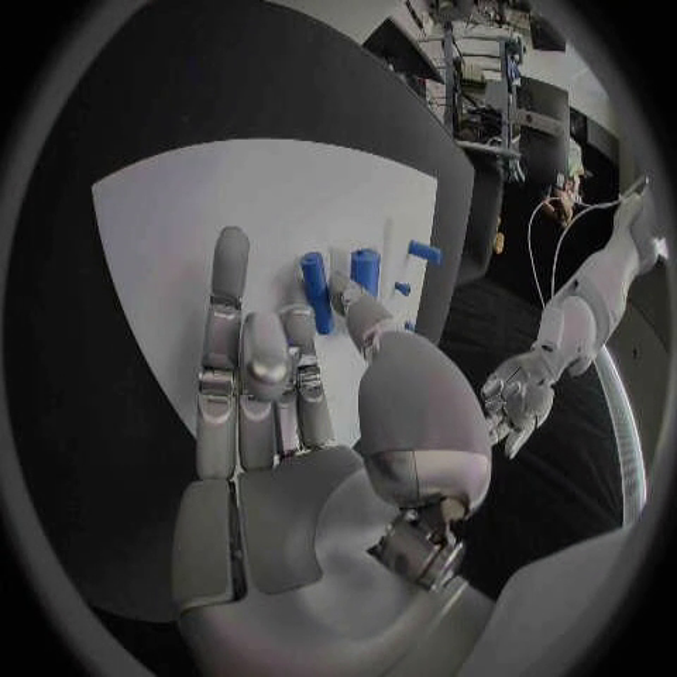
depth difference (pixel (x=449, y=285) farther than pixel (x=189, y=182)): 48.3 cm.
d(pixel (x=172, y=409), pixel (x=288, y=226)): 12.8 cm.
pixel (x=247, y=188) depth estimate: 8.8 cm.
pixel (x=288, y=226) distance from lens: 11.5 cm.
